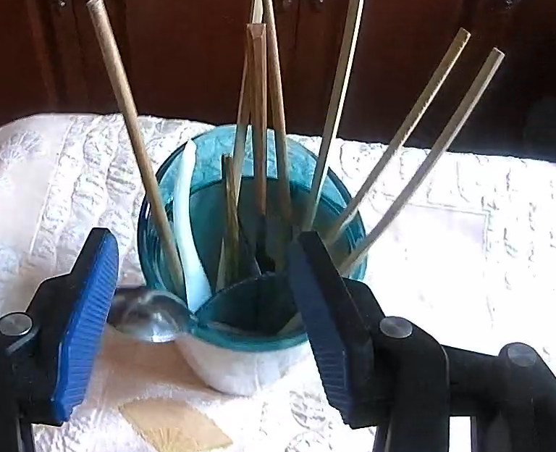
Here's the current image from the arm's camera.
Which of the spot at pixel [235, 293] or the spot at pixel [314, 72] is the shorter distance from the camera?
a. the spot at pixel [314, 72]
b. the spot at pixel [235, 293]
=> b. the spot at pixel [235, 293]
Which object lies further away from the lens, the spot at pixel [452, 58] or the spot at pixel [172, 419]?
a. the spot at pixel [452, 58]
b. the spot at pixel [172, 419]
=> b. the spot at pixel [172, 419]
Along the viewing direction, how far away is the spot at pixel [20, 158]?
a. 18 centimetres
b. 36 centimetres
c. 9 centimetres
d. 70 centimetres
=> b. 36 centimetres
